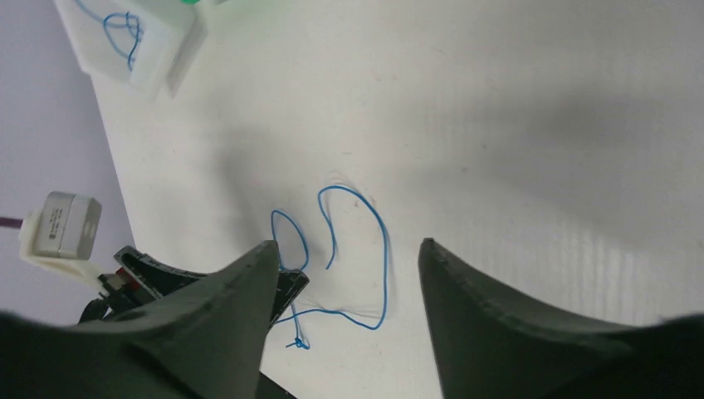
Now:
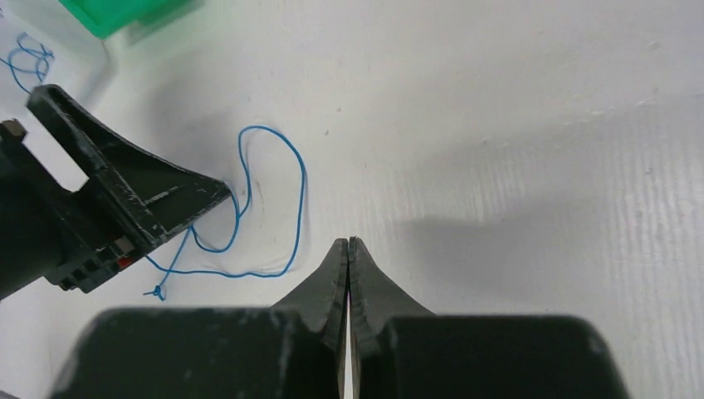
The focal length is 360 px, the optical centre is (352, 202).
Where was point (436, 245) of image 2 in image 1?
hidden
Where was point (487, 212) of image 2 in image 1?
hidden
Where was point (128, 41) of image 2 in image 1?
out of view
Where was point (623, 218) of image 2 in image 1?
out of view
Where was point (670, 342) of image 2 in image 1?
out of view
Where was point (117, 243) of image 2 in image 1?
moved
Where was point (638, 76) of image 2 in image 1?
out of view
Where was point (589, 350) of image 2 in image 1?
on the gripper
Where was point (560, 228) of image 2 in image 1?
out of view
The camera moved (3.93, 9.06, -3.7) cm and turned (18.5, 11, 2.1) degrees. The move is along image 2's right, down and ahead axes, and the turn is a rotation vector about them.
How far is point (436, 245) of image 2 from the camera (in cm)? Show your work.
Same point in image 1: hidden, so can't triangulate
Estimated depth ≈ 19.6 cm
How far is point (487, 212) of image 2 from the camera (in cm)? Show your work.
Same point in image 1: hidden, so can't triangulate
Estimated depth ≈ 18.2 cm
